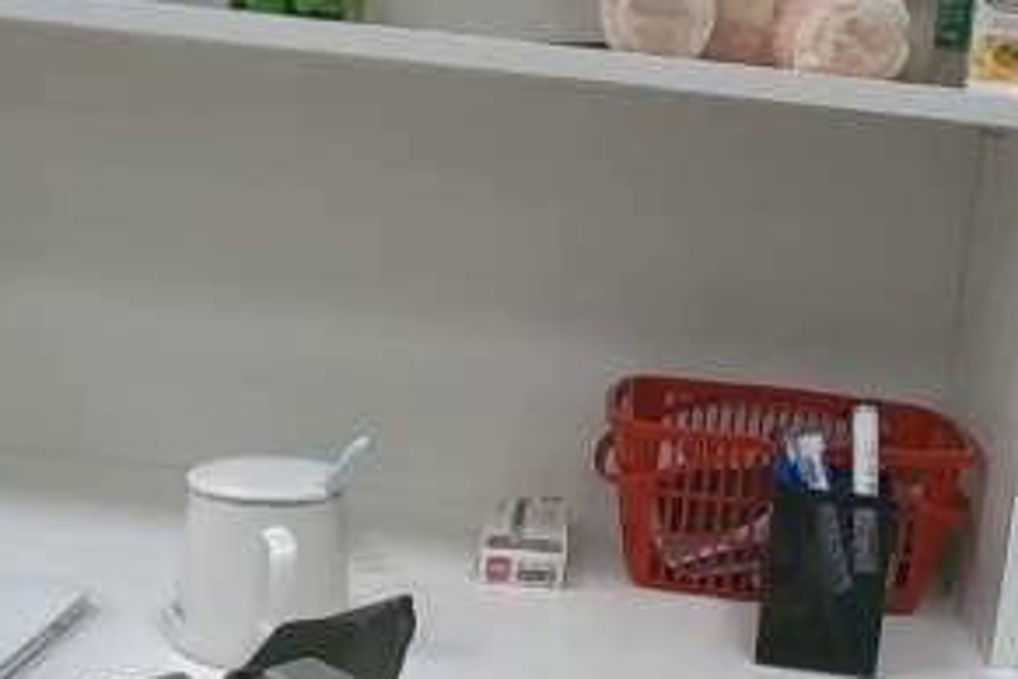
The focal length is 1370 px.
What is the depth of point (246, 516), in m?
0.70
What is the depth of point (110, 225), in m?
1.04
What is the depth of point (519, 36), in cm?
96.7
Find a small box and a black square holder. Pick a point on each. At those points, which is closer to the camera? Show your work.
Small box: at (522, 544), depth: about 90.4 cm
Black square holder: at (834, 544), depth: about 78.6 cm
Compare the depths: 78.6 < 90.4
Answer: black square holder
